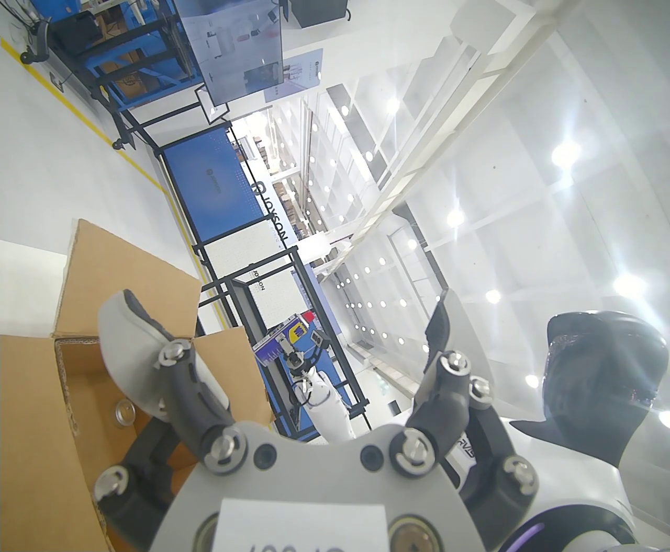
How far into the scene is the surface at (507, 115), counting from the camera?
Close to 155.5 inches.

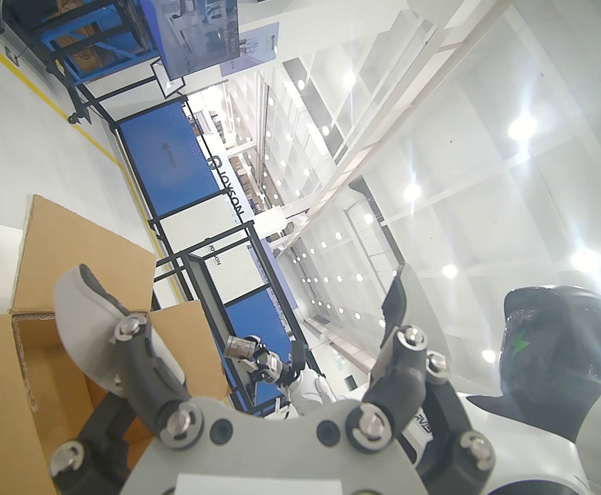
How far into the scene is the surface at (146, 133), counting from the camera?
Close to 125.0 inches.

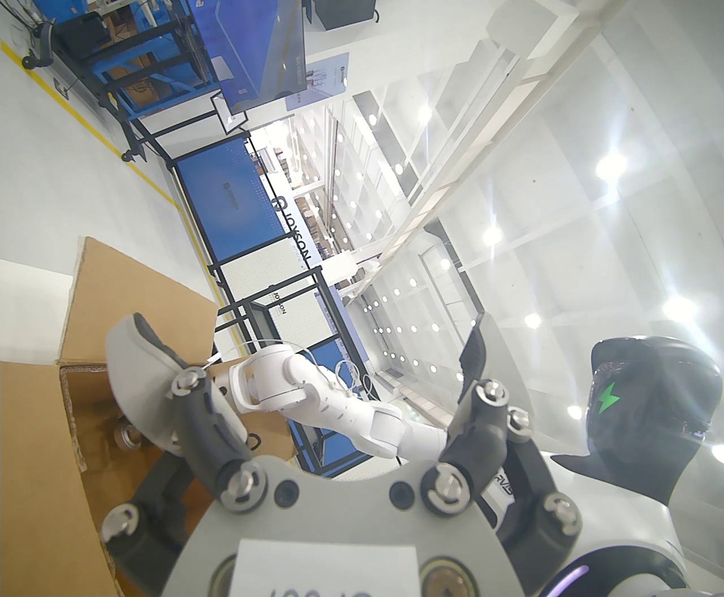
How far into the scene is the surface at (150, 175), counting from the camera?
Close to 102.1 inches.

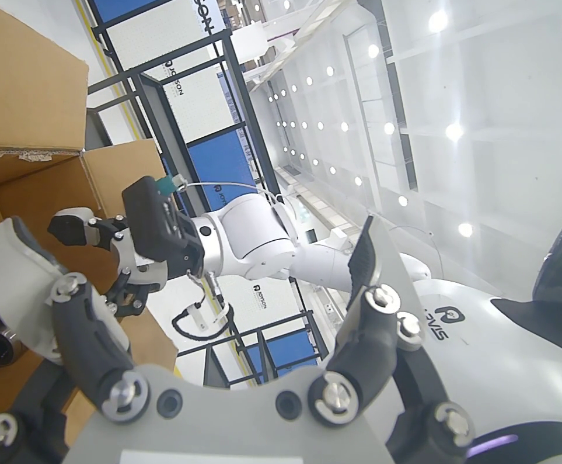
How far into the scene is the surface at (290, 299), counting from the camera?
Close to 149.1 inches.

